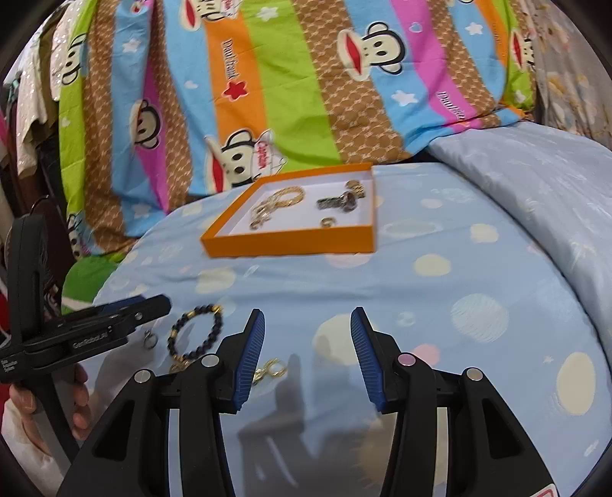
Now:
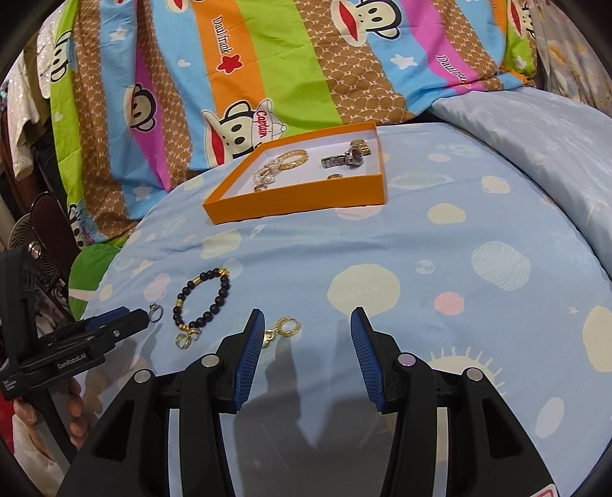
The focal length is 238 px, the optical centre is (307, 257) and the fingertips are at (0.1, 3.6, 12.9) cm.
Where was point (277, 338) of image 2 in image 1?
[265, 377]
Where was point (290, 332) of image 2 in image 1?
[277, 373]
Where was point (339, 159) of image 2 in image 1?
[333, 202]
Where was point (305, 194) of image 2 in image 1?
[299, 238]
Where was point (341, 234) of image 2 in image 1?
[330, 282]
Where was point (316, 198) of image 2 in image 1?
[309, 243]
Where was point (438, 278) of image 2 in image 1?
[418, 330]
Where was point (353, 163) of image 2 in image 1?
[347, 207]
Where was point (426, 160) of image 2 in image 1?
[418, 206]
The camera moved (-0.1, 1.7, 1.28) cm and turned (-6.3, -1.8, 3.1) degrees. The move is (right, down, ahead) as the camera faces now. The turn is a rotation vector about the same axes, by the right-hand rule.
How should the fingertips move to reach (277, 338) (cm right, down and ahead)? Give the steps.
In image 1: (265, 377)
Lens distortion: too large to triangulate
Depth ≈ 14.6 cm
Right of the camera ≈ -2.0 cm
Down from the camera ≈ 5.2 cm
From the fingertips = (right, down, depth) − fingertips = (-2.0, 5.2, 14.6) − (0.1, 3.6, 12.9) = (-2.1, 1.6, 1.7) cm
Would closing now pinch that exact spot? no
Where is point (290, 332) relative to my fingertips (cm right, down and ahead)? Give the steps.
In image 1: (277, 373)
Lens distortion: too large to triangulate
Depth ≈ 14.5 cm
Right of the camera ≈ -1.1 cm
Down from the camera ≈ 4.8 cm
From the fingertips = (right, down, depth) − fingertips = (-1.1, 4.8, 14.5) − (0.1, 3.6, 12.9) = (-1.2, 1.2, 1.6) cm
Would closing now pinch that exact spot? maybe
